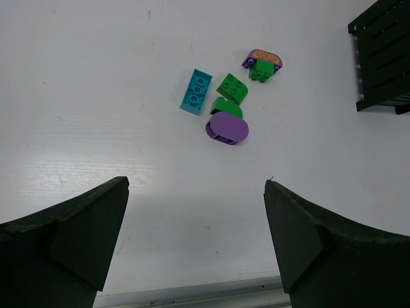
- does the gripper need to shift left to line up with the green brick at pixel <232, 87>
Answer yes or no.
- no
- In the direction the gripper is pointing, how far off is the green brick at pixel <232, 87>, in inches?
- 10.4 in
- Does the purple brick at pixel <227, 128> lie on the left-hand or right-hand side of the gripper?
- right
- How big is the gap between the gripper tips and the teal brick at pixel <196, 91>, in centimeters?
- 28.0 cm
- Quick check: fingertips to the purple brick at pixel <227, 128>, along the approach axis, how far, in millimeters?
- 196 mm
